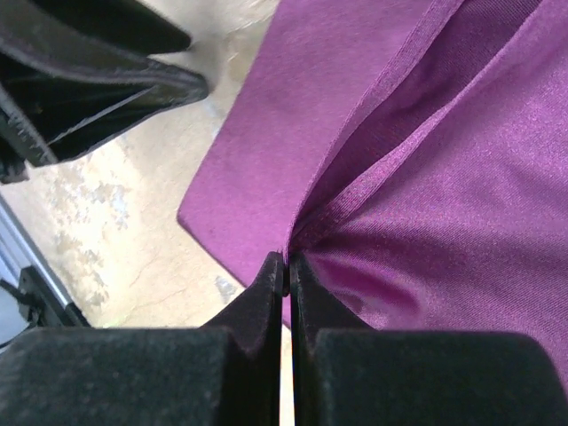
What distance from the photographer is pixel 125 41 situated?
0.179 metres

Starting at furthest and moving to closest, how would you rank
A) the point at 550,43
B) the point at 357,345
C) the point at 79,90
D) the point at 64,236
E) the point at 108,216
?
the point at 64,236, the point at 108,216, the point at 79,90, the point at 550,43, the point at 357,345

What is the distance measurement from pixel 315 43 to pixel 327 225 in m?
0.078

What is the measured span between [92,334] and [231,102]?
0.178 metres

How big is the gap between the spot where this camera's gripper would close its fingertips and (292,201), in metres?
0.046

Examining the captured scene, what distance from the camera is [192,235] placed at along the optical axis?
238mm

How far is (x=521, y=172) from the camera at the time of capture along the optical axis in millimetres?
110

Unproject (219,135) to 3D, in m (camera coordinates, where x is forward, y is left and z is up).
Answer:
(0.207, 0.034, 0.041)

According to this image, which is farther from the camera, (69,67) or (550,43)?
(69,67)

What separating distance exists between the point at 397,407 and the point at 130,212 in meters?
0.274

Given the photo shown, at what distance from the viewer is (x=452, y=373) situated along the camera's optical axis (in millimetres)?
31

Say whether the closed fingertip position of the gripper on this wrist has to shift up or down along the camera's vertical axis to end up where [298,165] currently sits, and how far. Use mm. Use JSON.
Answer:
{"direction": "up", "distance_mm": 40}

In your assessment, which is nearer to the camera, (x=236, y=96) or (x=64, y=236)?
(x=236, y=96)

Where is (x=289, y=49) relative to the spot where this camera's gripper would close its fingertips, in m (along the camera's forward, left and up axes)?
(0.022, -0.001, 0.090)

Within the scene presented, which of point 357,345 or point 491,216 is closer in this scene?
point 357,345

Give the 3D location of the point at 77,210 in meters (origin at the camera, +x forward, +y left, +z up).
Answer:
(0.322, 0.172, 0.002)

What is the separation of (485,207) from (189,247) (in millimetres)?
179

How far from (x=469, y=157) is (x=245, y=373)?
0.337ft

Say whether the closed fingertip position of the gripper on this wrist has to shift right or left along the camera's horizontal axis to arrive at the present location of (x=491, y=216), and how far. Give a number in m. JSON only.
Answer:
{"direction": "right", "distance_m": 0.064}

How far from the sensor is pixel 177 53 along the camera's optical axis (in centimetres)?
21.1

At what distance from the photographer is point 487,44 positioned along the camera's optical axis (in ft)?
0.362

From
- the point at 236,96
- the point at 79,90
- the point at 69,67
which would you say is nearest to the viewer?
the point at 69,67

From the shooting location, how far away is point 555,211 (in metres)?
0.109

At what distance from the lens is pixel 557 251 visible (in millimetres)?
113

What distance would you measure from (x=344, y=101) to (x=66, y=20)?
0.385ft

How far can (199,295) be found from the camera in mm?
253

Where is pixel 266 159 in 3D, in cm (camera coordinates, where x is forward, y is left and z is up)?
(19.3, 0.9, 2.7)
